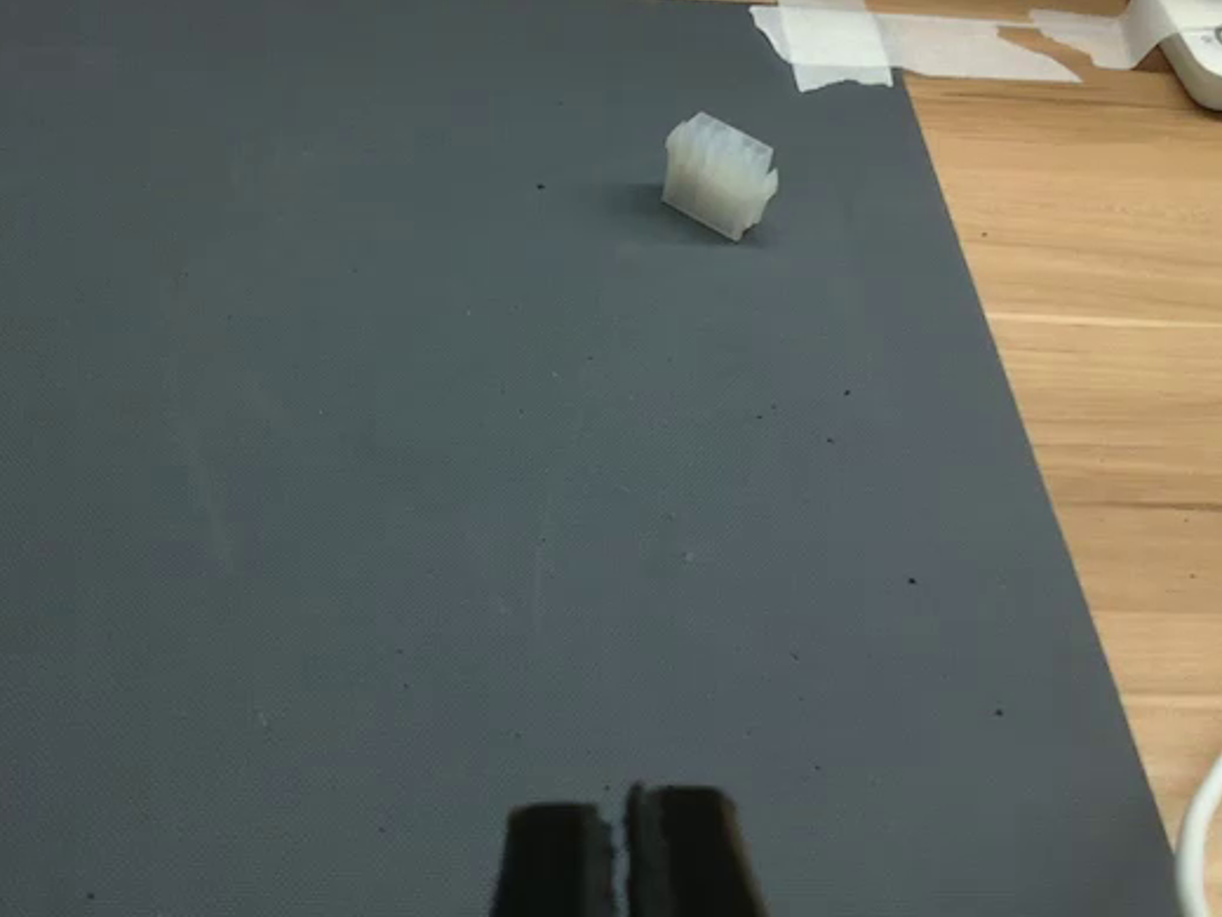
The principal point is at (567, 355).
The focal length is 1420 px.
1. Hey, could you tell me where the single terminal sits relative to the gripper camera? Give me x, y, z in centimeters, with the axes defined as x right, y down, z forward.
(4.0, -4.6, 36.4)
